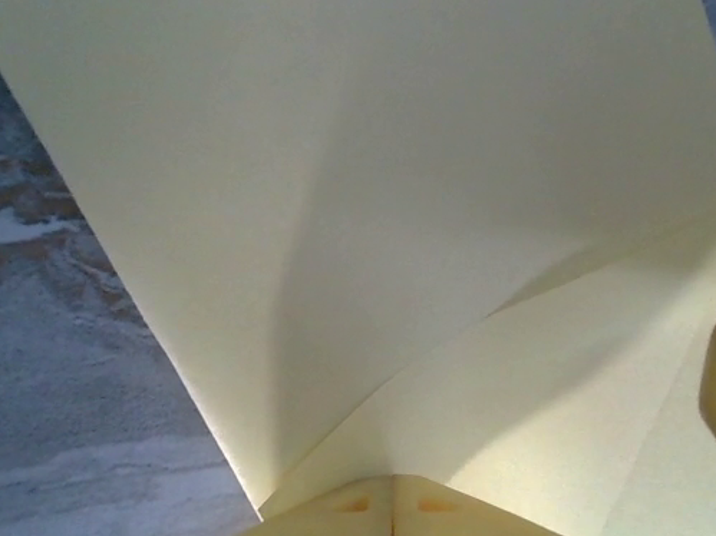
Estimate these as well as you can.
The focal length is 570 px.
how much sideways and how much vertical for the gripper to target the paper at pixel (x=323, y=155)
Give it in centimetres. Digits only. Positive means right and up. [-0.9, +5.7]
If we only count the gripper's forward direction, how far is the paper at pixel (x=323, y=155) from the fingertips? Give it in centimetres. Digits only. 0.5
